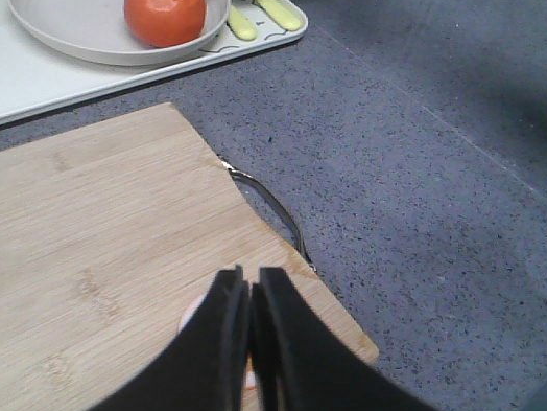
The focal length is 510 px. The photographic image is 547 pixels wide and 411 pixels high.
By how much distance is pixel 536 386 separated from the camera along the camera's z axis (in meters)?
0.312

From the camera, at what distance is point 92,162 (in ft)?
1.114

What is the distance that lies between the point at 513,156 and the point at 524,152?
0.046 feet

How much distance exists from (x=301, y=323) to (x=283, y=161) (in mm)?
305

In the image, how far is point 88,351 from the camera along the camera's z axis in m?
0.261

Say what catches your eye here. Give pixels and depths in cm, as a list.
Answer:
- wooden cutting board (73, 270): 28.7 cm
- orange (164, 8): 41.0 cm

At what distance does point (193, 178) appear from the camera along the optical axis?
34.6 cm

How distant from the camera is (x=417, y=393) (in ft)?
0.970

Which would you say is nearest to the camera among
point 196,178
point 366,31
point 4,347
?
point 4,347

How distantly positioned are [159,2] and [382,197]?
0.237 metres

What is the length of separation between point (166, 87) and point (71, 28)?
0.111 m

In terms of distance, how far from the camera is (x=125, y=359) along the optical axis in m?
0.262

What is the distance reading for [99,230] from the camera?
0.307 metres

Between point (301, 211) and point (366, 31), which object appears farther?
point (366, 31)

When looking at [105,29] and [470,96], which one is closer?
[105,29]

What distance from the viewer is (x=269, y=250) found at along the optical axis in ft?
1.045

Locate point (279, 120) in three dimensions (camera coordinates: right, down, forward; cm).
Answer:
(0.5, -7.1, 42.5)

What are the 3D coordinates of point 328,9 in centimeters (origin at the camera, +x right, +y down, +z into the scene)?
(6.0, -21.5, 55.9)
